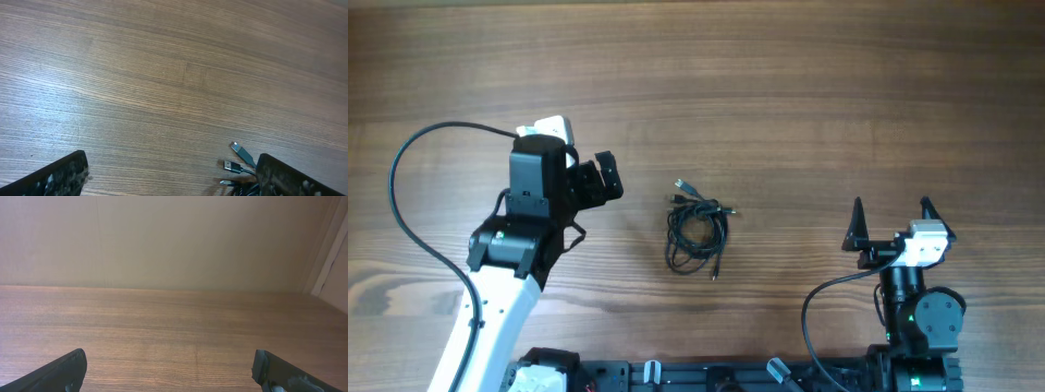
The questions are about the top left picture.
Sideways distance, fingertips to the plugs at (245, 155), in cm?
right: 11.7
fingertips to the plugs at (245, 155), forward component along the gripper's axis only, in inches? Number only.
5.8
